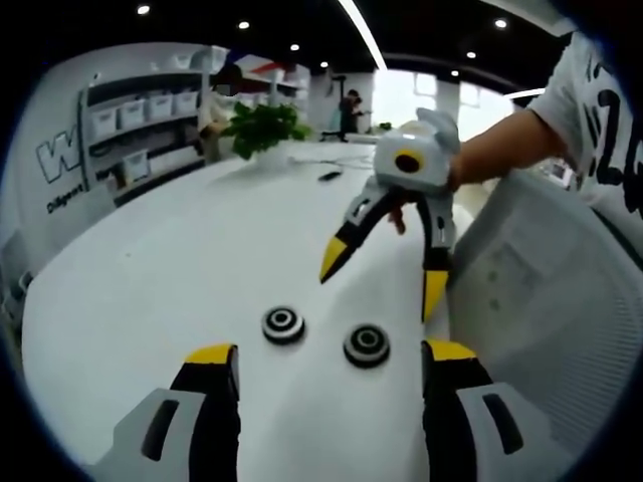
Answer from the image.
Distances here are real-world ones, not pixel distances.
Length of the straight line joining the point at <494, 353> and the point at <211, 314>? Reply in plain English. 343 mm
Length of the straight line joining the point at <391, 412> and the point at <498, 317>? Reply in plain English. 177 mm
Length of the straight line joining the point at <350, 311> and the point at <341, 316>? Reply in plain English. 13 mm
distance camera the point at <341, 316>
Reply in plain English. Its depth is about 228 mm.
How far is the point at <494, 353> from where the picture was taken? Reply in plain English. I'd estimate 169 mm.
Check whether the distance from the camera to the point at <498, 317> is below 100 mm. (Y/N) N.
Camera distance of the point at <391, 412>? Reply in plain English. Approximately 134 mm.
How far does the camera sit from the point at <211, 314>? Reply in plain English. It's roughly 220 mm from the lens.
